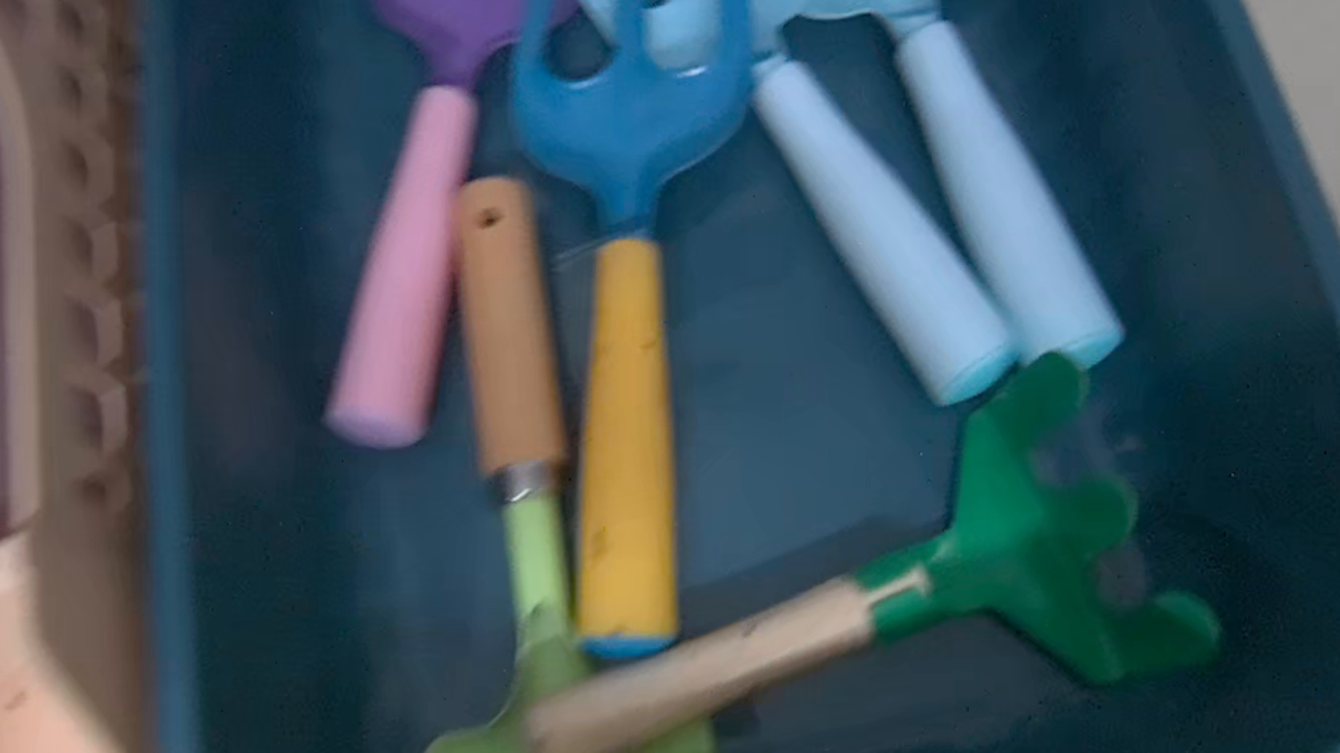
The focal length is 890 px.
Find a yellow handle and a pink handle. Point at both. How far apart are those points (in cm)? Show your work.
Yellow handle: at (624, 472), depth: about 22.7 cm
Pink handle: at (404, 289), depth: about 25.1 cm
Difference in the image plane: about 7.8 cm
Depth difference = 25.1 - 22.7 = 2.4 cm
Total distance = sqrt(difference in the image plane^2 + depth difference^2) = sqrt(7.8^2 + 2.4^2) = 8.2 cm
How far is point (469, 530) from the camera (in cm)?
25.2
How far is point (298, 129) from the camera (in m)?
0.273
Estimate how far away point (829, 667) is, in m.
0.231
